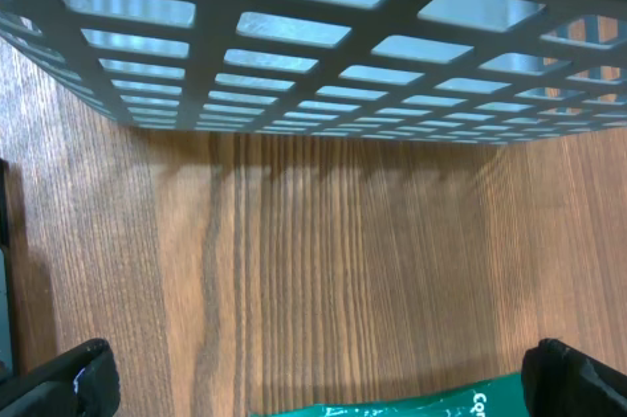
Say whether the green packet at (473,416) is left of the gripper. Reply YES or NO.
NO.
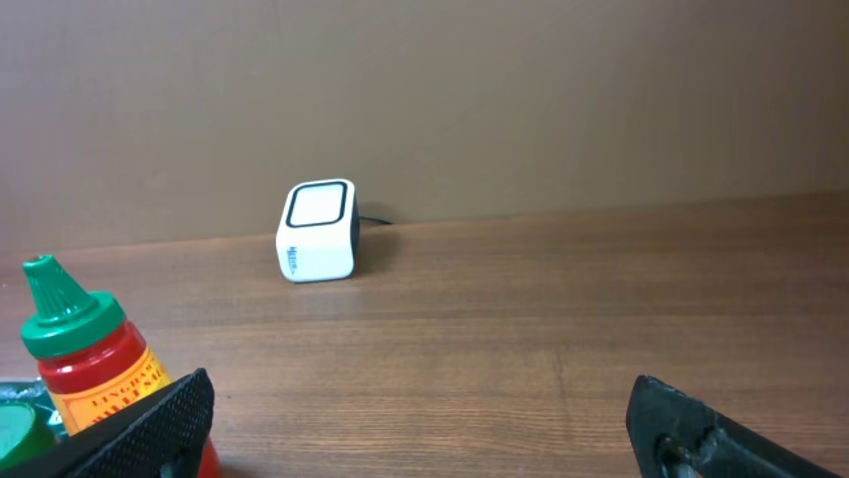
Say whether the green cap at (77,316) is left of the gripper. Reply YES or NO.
YES.
